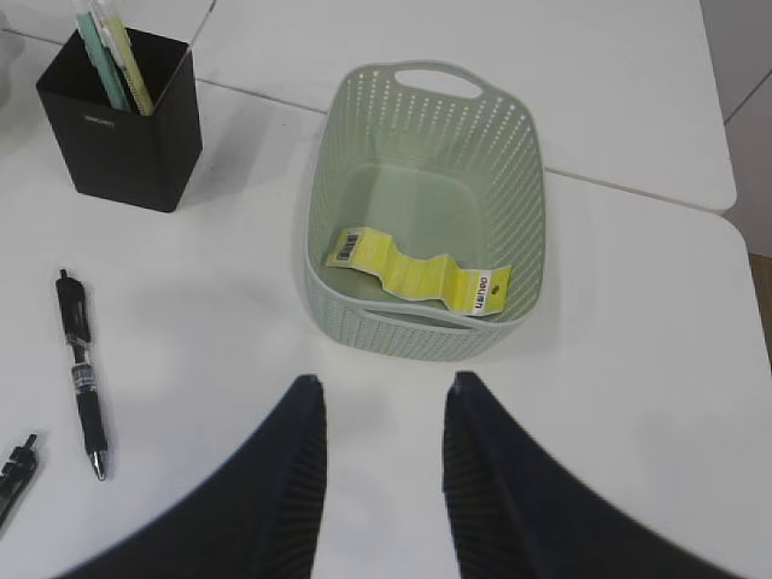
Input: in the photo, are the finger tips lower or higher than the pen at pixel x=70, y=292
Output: Lower.
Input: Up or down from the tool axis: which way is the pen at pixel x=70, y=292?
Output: Down.
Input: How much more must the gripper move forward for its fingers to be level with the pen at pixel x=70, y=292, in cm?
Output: 25.8 cm.
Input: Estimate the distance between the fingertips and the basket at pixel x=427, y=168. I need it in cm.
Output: 40.6 cm.
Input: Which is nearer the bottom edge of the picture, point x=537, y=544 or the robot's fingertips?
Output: Point x=537, y=544.
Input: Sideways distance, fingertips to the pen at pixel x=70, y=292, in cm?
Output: 20.2 cm left.
